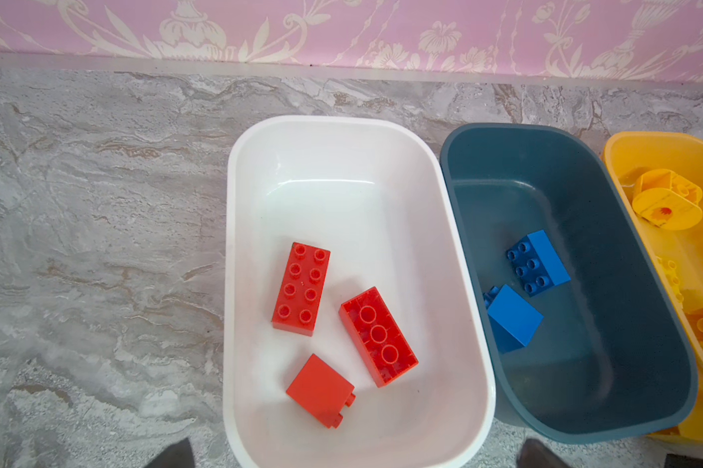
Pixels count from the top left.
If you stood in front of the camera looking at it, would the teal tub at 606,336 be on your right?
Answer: No
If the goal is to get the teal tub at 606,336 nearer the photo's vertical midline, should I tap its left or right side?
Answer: Right
